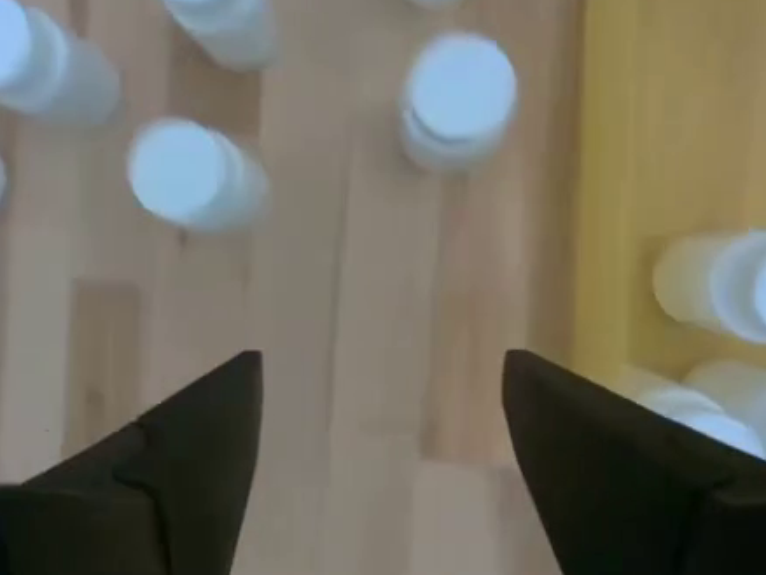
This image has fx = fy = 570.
> How wide does the hand have to open to take the round cap seen at [462, 86]? Reply in plain English.
Approximately 1.4 in.
> What's the depth of the round cap seen at [462, 86] in this frame? Reply in plain English.
7.5 in from the camera.
